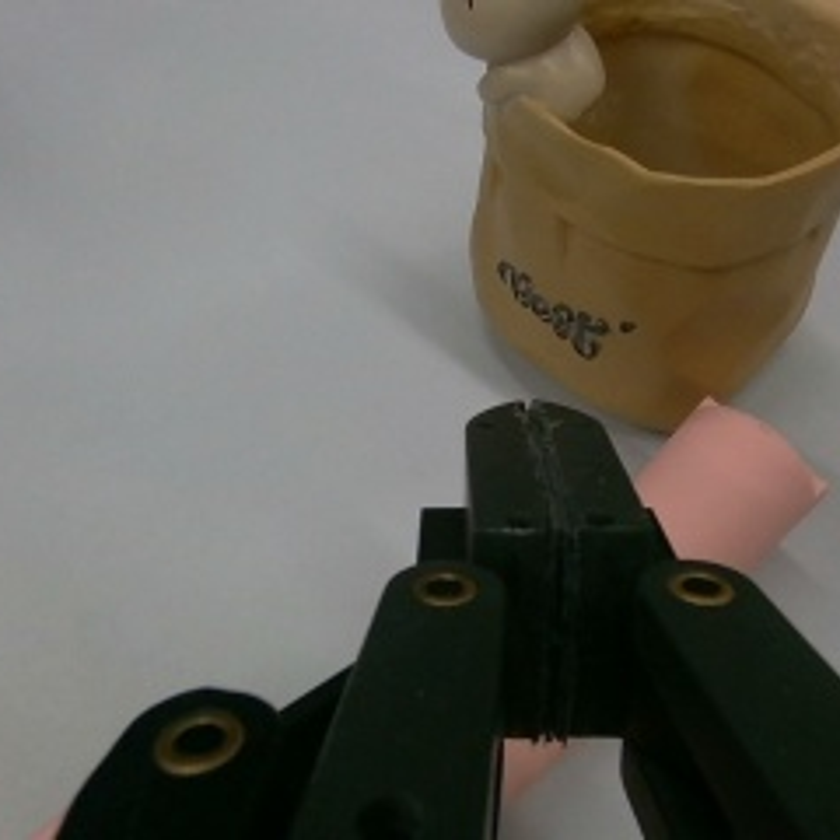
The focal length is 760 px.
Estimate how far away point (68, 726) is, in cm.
15.9
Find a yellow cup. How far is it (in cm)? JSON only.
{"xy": [677, 229], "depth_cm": 13.5}
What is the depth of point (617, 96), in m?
0.18
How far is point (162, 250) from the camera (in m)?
0.24
